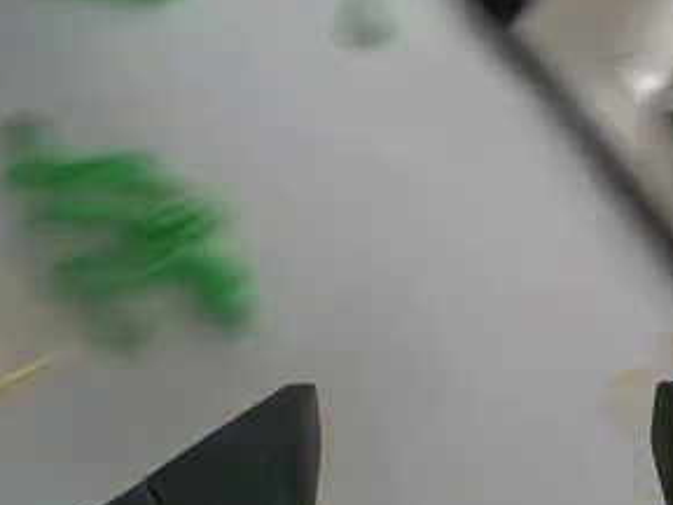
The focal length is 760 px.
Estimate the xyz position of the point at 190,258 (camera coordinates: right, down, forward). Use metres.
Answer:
(-0.066, 0.003, 0.363)

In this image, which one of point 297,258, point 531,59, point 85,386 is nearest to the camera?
point 85,386

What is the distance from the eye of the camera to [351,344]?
0.368 meters

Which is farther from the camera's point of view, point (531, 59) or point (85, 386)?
point (531, 59)

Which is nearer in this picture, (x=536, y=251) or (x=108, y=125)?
(x=108, y=125)

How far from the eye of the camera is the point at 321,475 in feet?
1.026

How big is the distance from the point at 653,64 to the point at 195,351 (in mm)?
3487

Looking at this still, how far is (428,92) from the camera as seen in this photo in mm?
568

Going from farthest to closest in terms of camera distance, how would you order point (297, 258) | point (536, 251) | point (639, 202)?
point (639, 202) > point (536, 251) > point (297, 258)

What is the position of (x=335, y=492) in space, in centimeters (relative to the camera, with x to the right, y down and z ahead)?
(0.0, 9.8, 31.0)

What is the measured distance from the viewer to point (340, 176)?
45.6 cm

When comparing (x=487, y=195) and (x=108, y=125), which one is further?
(x=487, y=195)

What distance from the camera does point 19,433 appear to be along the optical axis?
0.281 m

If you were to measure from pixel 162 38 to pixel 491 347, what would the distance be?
0.273 meters

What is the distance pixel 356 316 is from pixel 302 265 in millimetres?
39

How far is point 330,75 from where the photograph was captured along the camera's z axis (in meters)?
0.530

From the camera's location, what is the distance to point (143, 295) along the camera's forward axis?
1.126 ft

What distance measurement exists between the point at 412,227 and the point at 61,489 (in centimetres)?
24.5

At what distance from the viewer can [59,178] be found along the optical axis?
0.371 m

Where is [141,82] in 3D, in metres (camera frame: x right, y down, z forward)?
(-0.107, -0.094, 0.447)

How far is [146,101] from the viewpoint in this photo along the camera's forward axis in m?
0.437

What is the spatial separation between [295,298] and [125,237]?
3.26 inches

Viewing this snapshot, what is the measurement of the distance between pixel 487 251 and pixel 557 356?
8.0 cm
